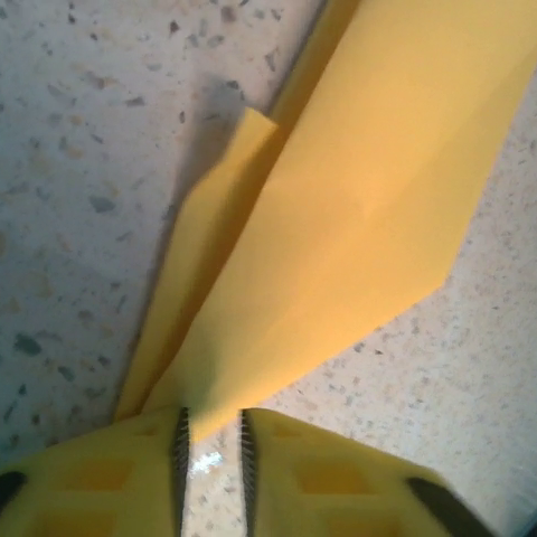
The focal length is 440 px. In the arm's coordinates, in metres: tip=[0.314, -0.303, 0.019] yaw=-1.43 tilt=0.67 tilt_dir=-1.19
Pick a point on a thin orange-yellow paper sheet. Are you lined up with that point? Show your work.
Thin orange-yellow paper sheet: at (327, 223)
Spot straight below the gripper: (198, 413)
Offset right in the image ≈ 0.039 m
Offset up in the image ≈ 0.039 m
Image right, in the arm's axes = (cos(yaw), sin(yaw)) = (cos(-1.43), sin(-1.43)) = (0.140, -0.990)
Image up, in the arm's axes = (-sin(yaw), cos(yaw)) = (0.990, 0.140)
Move = offset right × image right + offset up × image up = 0.039 × (0.140, -0.990) + 0.039 × (0.990, 0.140) = (0.044, -0.033) m
Target = tip + move = (0.314, -0.303) + (0.044, -0.033) = (0.358, -0.336) m
Length of the move = √(0.044² + (-0.033)²) = 0.055 m
Lined up (within 0.02 m)? 0.055 ≥ 0.02, so no
